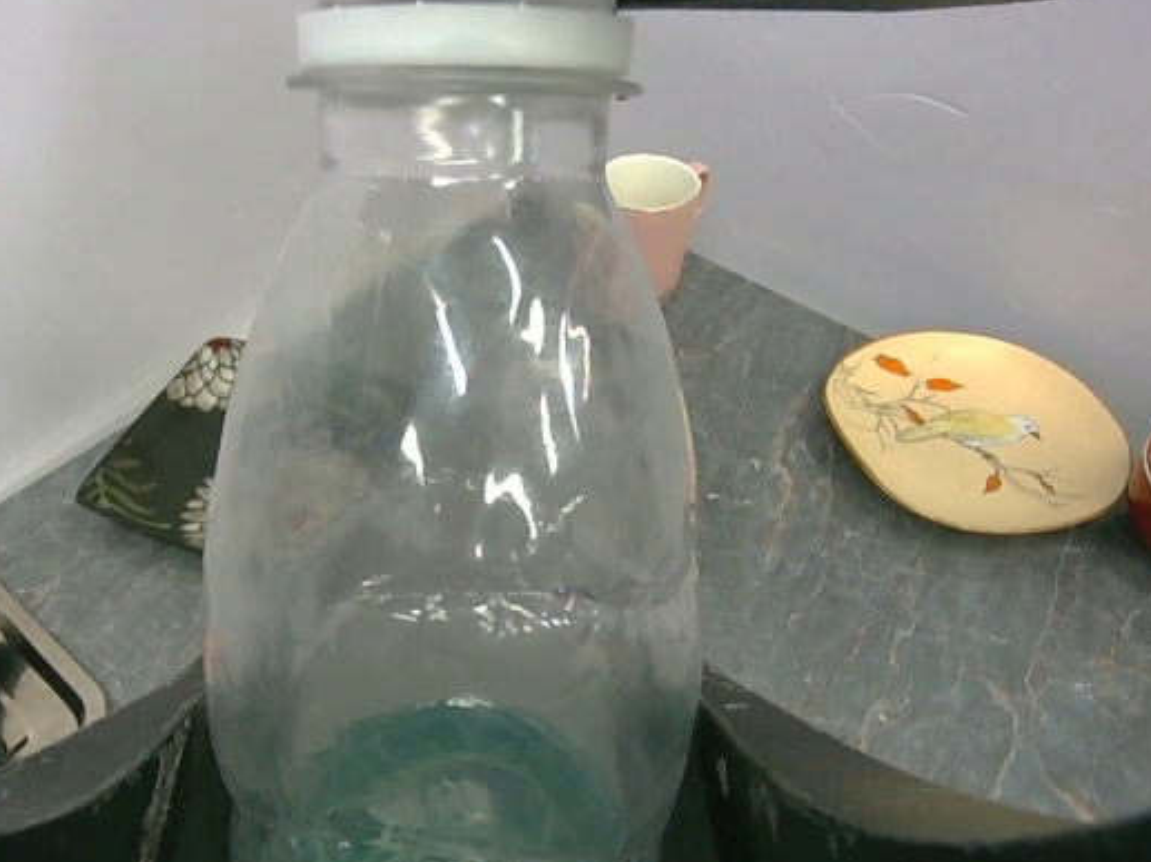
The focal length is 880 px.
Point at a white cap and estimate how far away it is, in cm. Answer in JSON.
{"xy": [439, 32], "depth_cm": 7.0}
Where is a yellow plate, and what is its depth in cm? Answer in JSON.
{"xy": [974, 431], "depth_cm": 63.4}
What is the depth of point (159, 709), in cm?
10.1
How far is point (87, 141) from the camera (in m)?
0.586
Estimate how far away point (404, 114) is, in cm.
7.6
